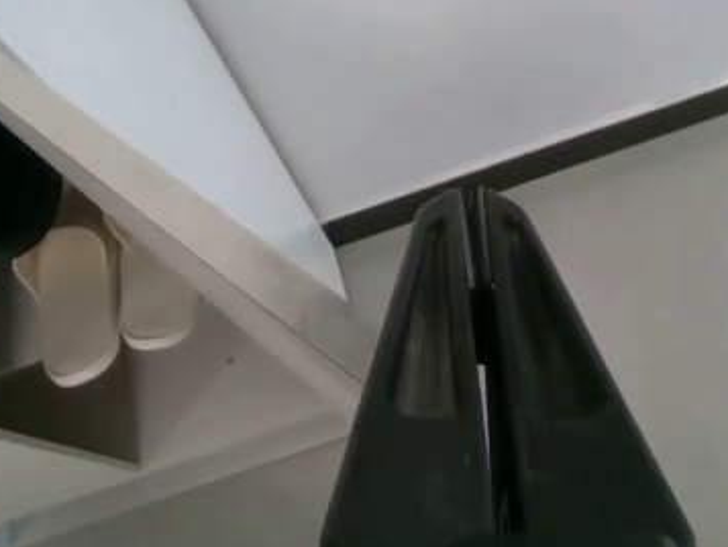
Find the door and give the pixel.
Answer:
(78, 45)

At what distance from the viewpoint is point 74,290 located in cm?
74.0

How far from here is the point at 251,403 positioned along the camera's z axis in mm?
925

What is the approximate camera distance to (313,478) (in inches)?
39.10

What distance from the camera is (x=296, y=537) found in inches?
39.10

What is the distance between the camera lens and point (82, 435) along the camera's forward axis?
2.910 ft

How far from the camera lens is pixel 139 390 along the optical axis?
0.948 meters

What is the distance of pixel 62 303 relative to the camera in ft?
2.419
